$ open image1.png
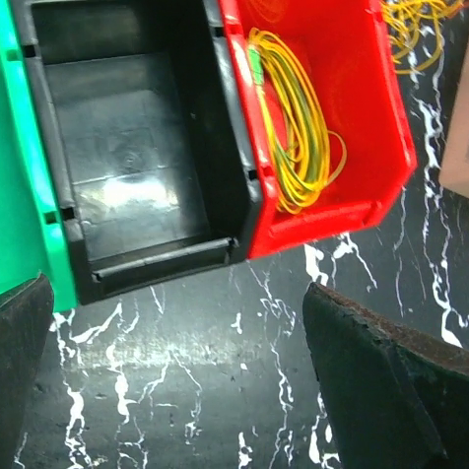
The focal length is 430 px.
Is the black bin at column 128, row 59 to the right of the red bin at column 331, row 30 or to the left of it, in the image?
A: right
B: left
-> B
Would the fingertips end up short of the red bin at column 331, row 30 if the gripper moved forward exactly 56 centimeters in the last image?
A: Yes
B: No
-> B
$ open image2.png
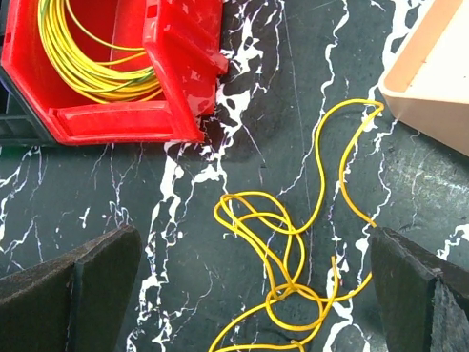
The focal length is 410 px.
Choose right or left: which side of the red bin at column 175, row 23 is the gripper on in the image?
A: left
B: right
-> B
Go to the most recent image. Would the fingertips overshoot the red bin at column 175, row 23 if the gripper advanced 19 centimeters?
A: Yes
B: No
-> A
